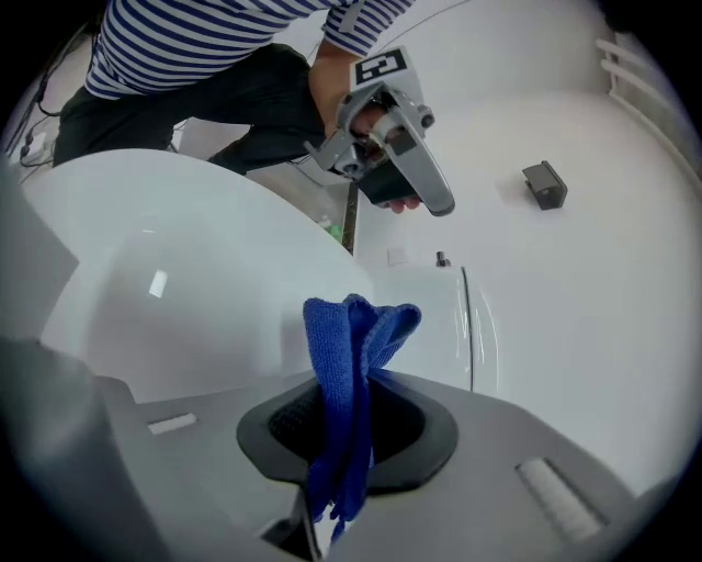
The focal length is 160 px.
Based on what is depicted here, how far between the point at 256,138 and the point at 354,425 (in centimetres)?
53.3

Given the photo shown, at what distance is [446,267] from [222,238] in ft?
1.17

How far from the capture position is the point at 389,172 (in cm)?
16.3

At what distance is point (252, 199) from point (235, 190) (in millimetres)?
18

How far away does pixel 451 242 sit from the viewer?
0.62 meters

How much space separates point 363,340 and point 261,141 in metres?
0.48

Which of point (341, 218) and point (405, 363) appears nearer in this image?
point (405, 363)

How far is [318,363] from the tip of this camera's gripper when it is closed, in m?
0.03

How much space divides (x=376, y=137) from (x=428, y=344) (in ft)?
1.04

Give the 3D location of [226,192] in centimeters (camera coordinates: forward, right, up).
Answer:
(11.4, -10.9, 7.8)

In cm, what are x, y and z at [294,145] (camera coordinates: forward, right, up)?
(31.1, -13.2, 31.8)

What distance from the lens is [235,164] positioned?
34.9cm

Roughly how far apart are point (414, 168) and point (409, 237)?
675 mm

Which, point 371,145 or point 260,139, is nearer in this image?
point 371,145

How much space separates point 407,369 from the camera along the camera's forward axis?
0.28 meters

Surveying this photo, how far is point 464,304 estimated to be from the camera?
27.2 centimetres

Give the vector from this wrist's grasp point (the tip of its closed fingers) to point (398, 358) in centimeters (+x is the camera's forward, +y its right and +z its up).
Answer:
(18.2, 9.7, -9.1)

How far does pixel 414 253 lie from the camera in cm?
70.2

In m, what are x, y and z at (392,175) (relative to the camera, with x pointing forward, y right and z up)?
(0.162, 0.046, 0.119)

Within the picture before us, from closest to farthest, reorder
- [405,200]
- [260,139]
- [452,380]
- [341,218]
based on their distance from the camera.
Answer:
[405,200] → [452,380] → [260,139] → [341,218]

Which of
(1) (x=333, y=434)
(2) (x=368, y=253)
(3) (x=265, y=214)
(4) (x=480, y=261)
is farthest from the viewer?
(2) (x=368, y=253)

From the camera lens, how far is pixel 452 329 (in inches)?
10.63

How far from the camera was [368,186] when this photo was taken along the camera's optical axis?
0.19 meters

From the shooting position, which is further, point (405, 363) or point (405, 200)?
point (405, 363)

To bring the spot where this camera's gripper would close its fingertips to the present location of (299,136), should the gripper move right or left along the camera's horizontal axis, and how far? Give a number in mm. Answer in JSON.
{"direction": "left", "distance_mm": 105}

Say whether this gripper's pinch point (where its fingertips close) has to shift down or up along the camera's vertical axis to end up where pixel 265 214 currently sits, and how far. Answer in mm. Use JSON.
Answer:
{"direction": "up", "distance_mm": 119}

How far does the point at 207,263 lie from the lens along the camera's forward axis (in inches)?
3.86
